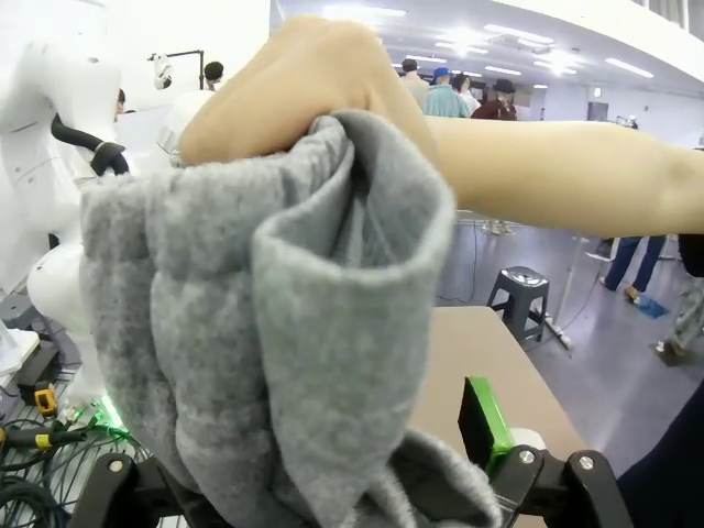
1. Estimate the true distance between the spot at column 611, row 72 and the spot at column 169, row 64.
6.24 m or so.
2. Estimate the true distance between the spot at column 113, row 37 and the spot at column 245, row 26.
1.36 m or so.
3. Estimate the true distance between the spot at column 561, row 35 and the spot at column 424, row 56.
2.03 m or so.
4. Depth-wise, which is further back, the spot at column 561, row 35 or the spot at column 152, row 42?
The spot at column 561, row 35 is the more distant one.
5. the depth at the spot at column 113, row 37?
2.90 m from the camera.
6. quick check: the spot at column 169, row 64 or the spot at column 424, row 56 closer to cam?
The spot at column 169, row 64, I think.
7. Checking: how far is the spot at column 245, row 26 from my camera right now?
About 3.31 m from the camera.
